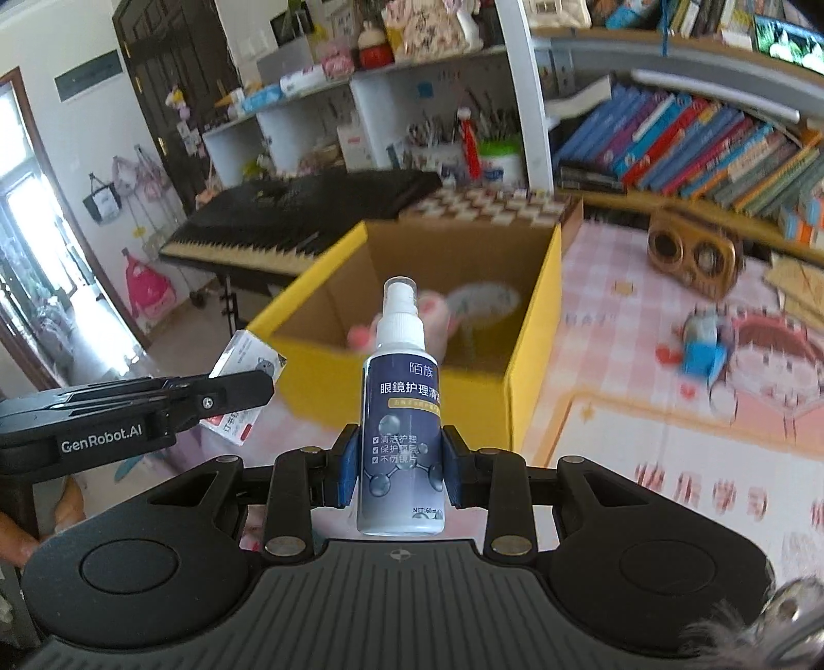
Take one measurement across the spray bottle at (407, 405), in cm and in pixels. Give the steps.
Actual span ≈ 2.7 cm
Edges: (362, 407), (440, 405)
Span in pixels = √((440 - 362)² + (407 - 405)²) = 78 px
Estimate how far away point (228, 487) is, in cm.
7.4
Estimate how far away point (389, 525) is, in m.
0.109
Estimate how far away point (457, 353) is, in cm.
40.2
